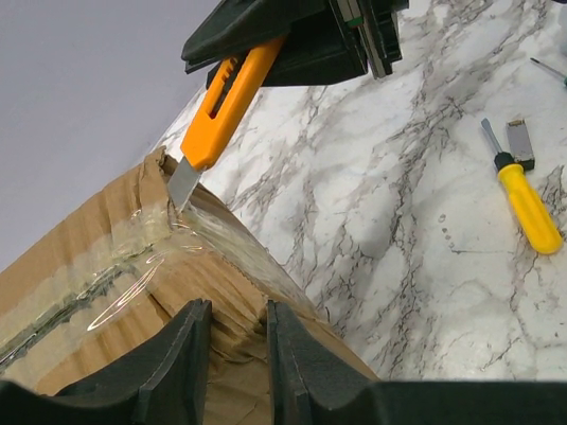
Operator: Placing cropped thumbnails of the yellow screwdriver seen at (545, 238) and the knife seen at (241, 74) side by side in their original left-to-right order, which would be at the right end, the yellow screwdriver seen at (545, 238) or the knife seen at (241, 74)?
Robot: the yellow screwdriver
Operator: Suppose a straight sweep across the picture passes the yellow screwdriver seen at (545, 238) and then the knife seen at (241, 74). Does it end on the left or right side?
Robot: left
